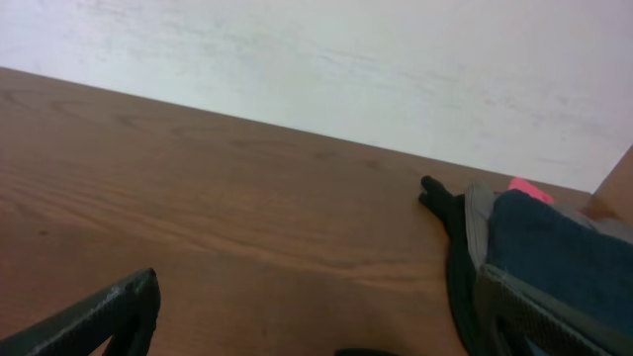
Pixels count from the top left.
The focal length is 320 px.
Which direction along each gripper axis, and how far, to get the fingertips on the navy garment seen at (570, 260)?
right 26.6 centimetres, then down 14.6 centimetres, then forward 19.5 centimetres

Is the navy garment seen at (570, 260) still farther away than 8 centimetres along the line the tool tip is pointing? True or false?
true

